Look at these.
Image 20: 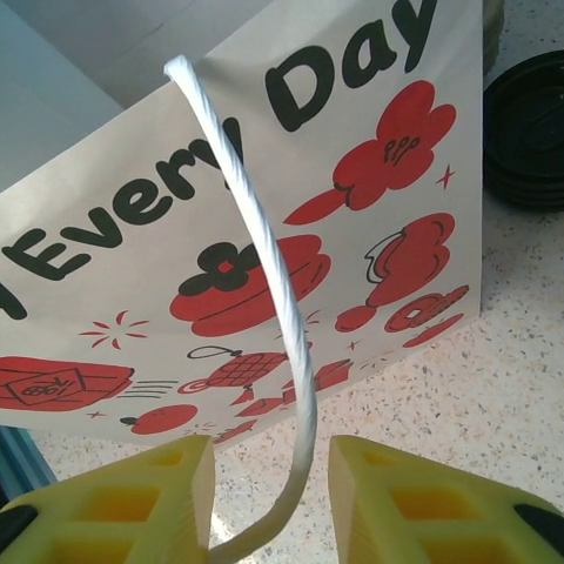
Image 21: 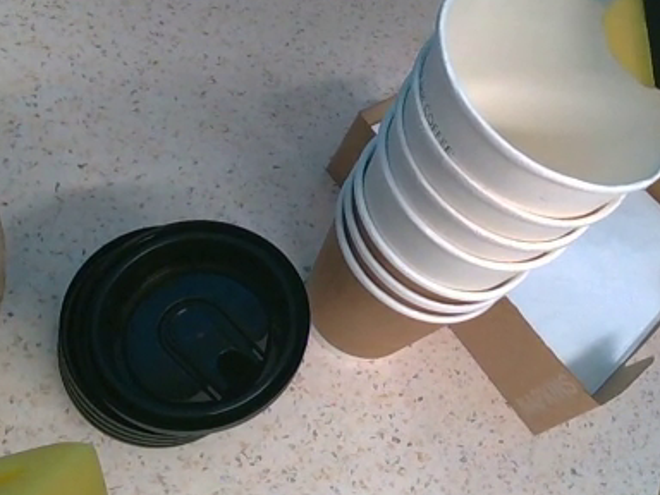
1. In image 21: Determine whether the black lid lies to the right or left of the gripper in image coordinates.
Left.
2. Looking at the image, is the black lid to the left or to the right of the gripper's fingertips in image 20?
Right.
